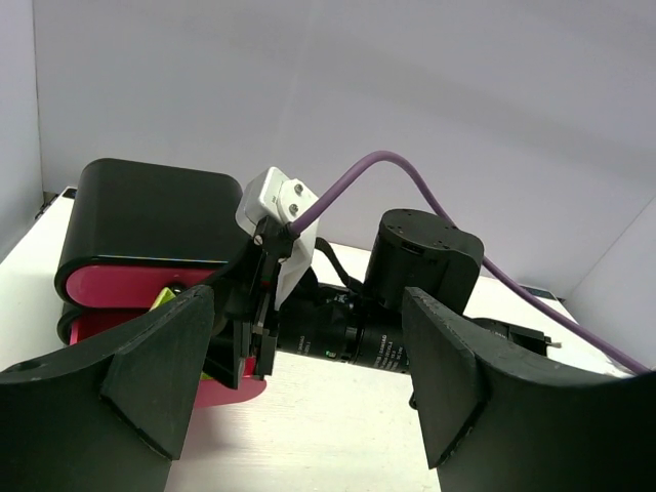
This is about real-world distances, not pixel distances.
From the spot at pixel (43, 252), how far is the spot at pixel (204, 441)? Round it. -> 0.36 meters
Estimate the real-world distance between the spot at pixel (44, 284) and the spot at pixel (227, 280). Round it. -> 0.40 meters
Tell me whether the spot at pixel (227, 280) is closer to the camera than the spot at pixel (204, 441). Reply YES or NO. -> YES
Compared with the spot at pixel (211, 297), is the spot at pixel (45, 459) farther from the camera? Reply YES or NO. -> NO
